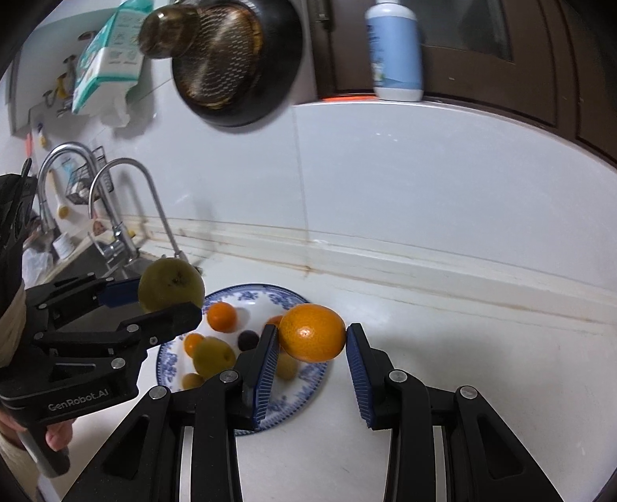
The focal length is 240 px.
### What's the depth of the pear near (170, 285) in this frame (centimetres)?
13.9

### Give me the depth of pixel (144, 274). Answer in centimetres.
13.8

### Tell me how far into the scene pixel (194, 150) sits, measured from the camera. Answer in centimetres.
37.0

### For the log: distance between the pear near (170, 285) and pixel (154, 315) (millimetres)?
28

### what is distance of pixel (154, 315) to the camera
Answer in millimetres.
114

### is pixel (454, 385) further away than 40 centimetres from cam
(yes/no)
No.

